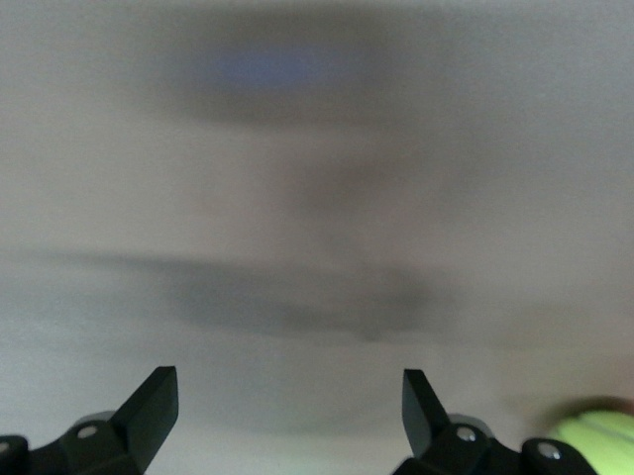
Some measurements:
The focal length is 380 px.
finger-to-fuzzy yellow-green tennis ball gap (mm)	168
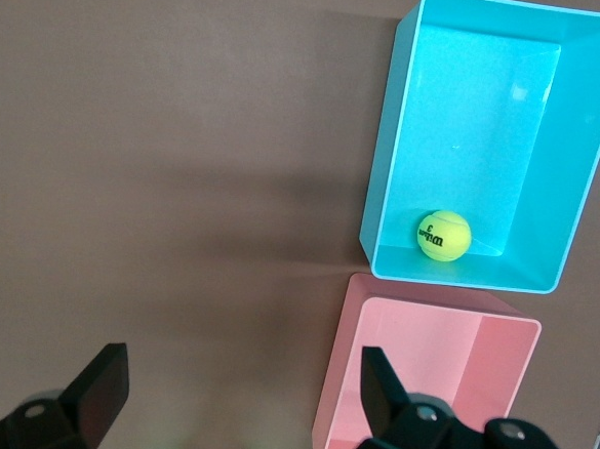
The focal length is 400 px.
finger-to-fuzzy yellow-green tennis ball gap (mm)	417
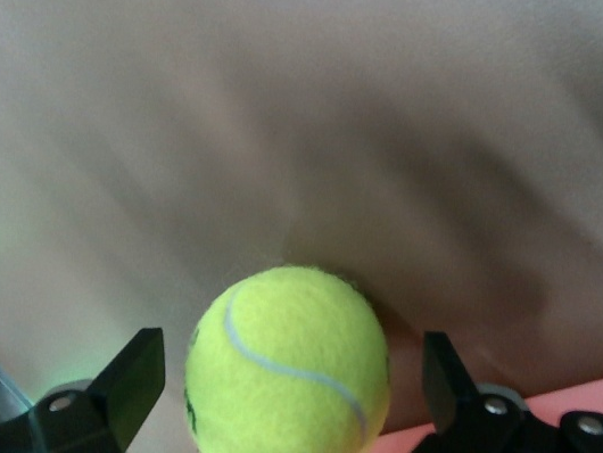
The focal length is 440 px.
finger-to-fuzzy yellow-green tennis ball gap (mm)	46
